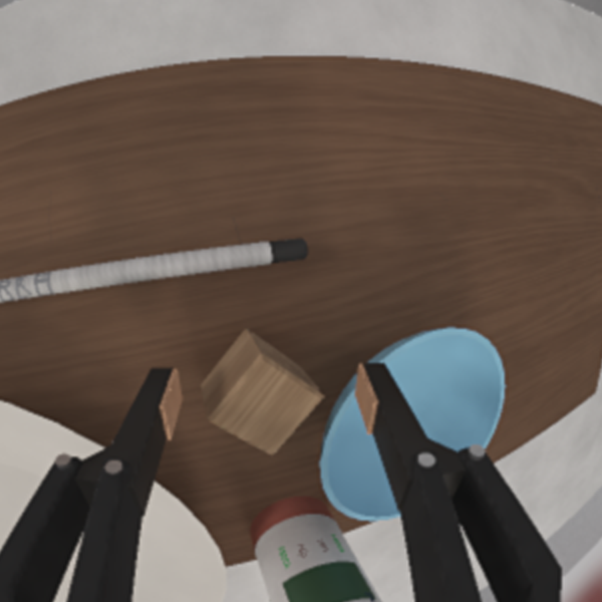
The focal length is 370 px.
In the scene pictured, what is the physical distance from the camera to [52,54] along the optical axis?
0.101m

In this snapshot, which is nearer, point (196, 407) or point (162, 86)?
point (162, 86)

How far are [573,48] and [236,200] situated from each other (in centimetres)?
28.8

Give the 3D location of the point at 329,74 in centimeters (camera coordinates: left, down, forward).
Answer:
(-1.4, -9.6, 13.8)

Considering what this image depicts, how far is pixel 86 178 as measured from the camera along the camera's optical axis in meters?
0.118

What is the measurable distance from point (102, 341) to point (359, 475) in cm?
14.0

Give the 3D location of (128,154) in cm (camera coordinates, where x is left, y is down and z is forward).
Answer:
(6.4, -5.5, 12.1)

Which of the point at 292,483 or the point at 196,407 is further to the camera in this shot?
the point at 292,483

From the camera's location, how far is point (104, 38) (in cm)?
10.6

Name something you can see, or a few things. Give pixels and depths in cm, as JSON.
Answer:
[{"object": "bowl", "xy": [441, 399], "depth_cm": 19.2}, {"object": "cube", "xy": [258, 393], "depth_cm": 12.6}, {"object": "pen", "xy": [138, 270], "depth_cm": 12.5}]

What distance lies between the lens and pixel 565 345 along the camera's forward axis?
0.237 m

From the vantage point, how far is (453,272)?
0.181 m

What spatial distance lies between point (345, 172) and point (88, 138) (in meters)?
0.105

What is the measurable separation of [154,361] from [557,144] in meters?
0.269

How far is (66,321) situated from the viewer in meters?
0.127

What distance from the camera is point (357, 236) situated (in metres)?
0.159

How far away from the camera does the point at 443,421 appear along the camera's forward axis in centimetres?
19.3
